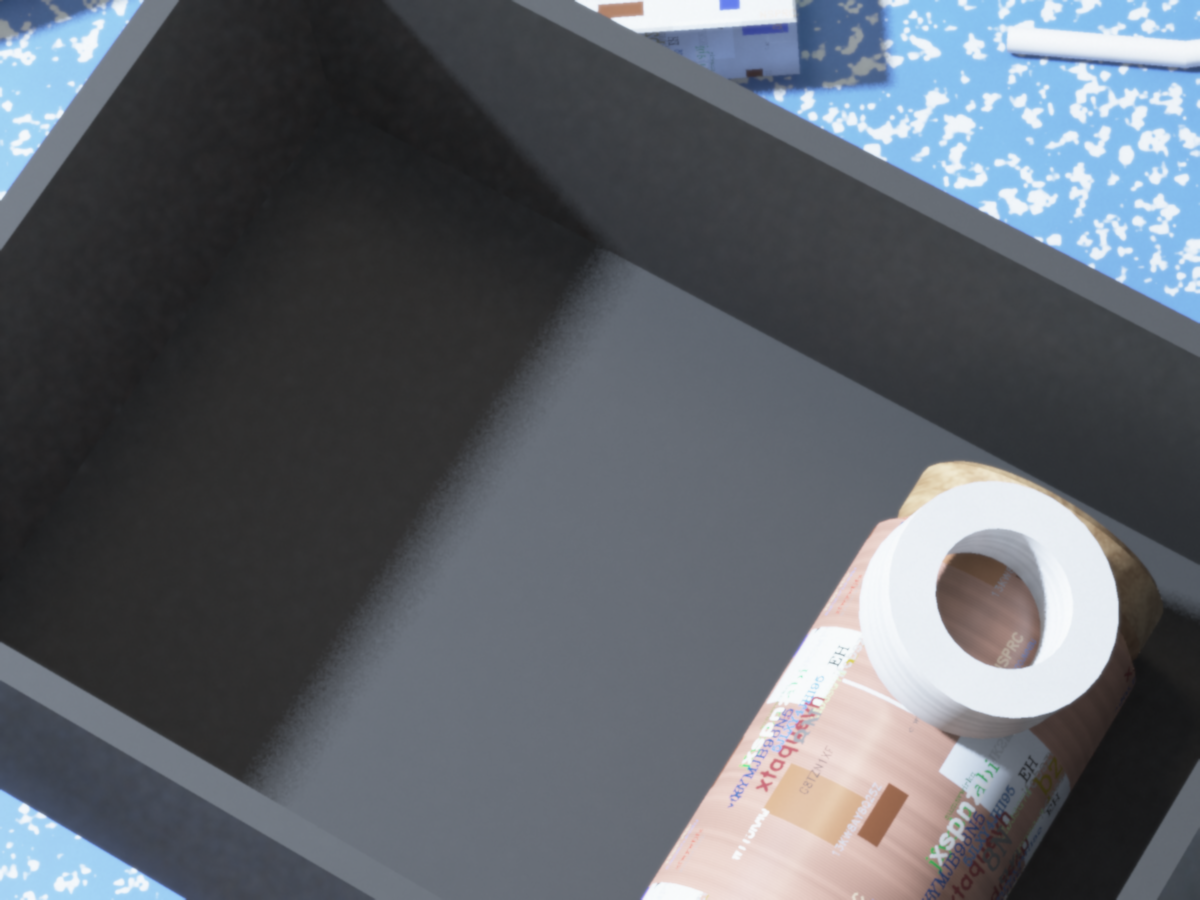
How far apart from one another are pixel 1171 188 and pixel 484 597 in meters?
0.20

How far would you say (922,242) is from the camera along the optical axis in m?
1.00

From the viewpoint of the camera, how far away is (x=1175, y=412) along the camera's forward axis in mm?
1007

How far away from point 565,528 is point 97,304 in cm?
12.6

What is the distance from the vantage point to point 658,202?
107.4 cm

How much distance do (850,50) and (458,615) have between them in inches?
7.07

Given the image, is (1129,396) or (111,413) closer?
(1129,396)

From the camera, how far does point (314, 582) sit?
1.09m

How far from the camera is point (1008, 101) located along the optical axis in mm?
1133

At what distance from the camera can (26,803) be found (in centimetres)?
107.8

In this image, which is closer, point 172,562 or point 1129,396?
point 1129,396

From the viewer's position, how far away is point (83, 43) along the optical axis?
1.16 m

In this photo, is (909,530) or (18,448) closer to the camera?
(909,530)

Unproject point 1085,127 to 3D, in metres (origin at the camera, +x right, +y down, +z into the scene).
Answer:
(0.121, -0.081, 1.129)

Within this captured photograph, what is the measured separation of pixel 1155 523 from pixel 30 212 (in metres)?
0.28

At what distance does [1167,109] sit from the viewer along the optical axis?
1129mm

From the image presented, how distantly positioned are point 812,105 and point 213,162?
0.15 m

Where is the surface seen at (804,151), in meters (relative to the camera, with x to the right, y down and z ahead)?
(0.045, -0.066, 0.998)

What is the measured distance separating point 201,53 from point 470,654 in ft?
0.52

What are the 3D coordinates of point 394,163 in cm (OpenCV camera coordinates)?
(-5.2, -7.2, 113.5)

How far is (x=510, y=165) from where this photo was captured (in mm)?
1109
